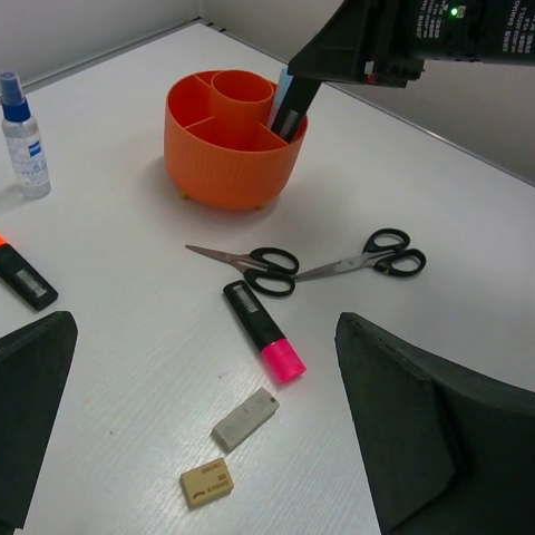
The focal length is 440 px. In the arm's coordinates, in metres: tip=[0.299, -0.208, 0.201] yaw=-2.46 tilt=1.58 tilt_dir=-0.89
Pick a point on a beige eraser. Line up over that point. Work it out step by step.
Beige eraser: pixel (208, 482)
Going straight down, the gripper lands at: (176, 483)
Offset right in the picture ≈ 0.022 m
Offset up in the picture ≈ -0.001 m
Picture right, in the arm's axes = (cos(yaw), sin(yaw)) = (cos(-2.46), sin(-2.46)) = (-0.777, -0.630)
Picture up, in the arm's axes = (-sin(yaw), cos(yaw)) = (0.630, -0.777)
Move = offset right × picture right + offset up × picture up = 0.022 × (-0.777, -0.630) + (-0.001) × (0.630, -0.777) = (-0.018, -0.013) m
Target = tip + move = (0.299, -0.208) + (-0.018, -0.013) = (0.281, -0.221) m
Distance to move = √((-0.018)² + (-0.013)²) = 0.022 m
Lined up already (within 0.02 m)? 0.022 ≥ 0.02, so no
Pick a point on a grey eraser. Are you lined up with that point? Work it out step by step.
Grey eraser: pixel (260, 406)
Going straight down, the gripper lands at: (176, 483)
Offset right in the picture ≈ 0.062 m
Offset up in the picture ≈ 0.056 m
Picture right, in the arm's axes = (cos(yaw), sin(yaw)) = (cos(-2.46), sin(-2.46)) = (-0.777, -0.630)
Picture up, in the arm's axes = (-sin(yaw), cos(yaw)) = (0.630, -0.777)
Move = offset right × picture right + offset up × picture up = 0.062 × (-0.777, -0.630) + 0.056 × (0.630, -0.777) = (-0.013, -0.083) m
Target = tip + move = (0.299, -0.208) + (-0.013, -0.083) = (0.286, -0.291) m
Distance to move = √((-0.013)² + (-0.083)²) = 0.084 m
Lined up (within 0.02 m)? 0.084 ≥ 0.02, so no
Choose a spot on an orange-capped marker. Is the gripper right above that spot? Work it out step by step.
Orange-capped marker: pixel (0, 256)
Going straight down, the gripper lands at: (176, 483)
Offset right in the picture ≈ -0.167 m
Offset up in the picture ≈ 0.175 m
Picture right, in the arm's axes = (cos(yaw), sin(yaw)) = (cos(-2.46), sin(-2.46)) = (-0.777, -0.630)
Picture up, in the arm's axes = (-sin(yaw), cos(yaw)) = (0.630, -0.777)
Move = offset right × picture right + offset up × picture up = -0.167 × (-0.777, -0.630) + 0.175 × (0.630, -0.777) = (0.240, -0.031) m
Target = tip + move = (0.299, -0.208) + (0.240, -0.031) = (0.539, -0.239) m
Distance to move = √(0.240² + (-0.031)²) = 0.242 m
Lined up (within 0.02 m)? 0.242 ≥ 0.02, so no
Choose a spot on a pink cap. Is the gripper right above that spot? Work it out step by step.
Pink cap: pixel (282, 361)
Going straight down, the gripper lands at: (176, 483)
Offset right in the picture ≈ 0.082 m
Offset up in the picture ≈ 0.093 m
Picture right, in the arm's axes = (cos(yaw), sin(yaw)) = (cos(-2.46), sin(-2.46)) = (-0.777, -0.630)
Picture up, in the arm's axes = (-sin(yaw), cos(yaw)) = (0.630, -0.777)
Move = offset right × picture right + offset up × picture up = 0.082 × (-0.777, -0.630) + 0.093 × (0.630, -0.777) = (-0.005, -0.124) m
Target = tip + move = (0.299, -0.208) + (-0.005, -0.124) = (0.294, -0.332) m
Distance to move = √((-0.005)² + (-0.124)²) = 0.124 m
Lined up (within 0.02 m)? 0.124 ≥ 0.02, so no
